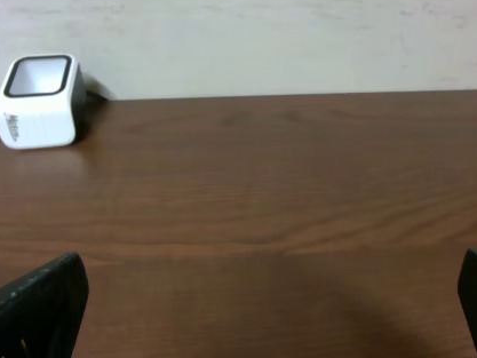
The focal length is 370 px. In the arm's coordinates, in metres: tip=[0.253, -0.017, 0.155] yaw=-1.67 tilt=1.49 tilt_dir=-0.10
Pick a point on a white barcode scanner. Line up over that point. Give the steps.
White barcode scanner: pixel (40, 98)
Going straight down, the gripper lands: below the picture
Offset right in the picture ≈ -0.271 m
Offset up in the picture ≈ 0.340 m
Picture right, in the arm's axes = (cos(yaw), sin(yaw)) = (cos(-1.67), sin(-1.67)) = (-0.099, -0.995)
Picture up, in the arm's axes = (-sin(yaw), cos(yaw)) = (0.995, -0.099)
Move = offset right × picture right + offset up × picture up = -0.271 × (-0.099, -0.995) + 0.340 × (0.995, -0.099) = (0.365, 0.236) m
New position = tip + move = (0.253, -0.017) + (0.365, 0.236) = (0.618, 0.219) m
Distance to move = √(0.365² + 0.236²) = 0.435 m
Lined up already (within 0.02 m)? 0.435 ≥ 0.02, so no
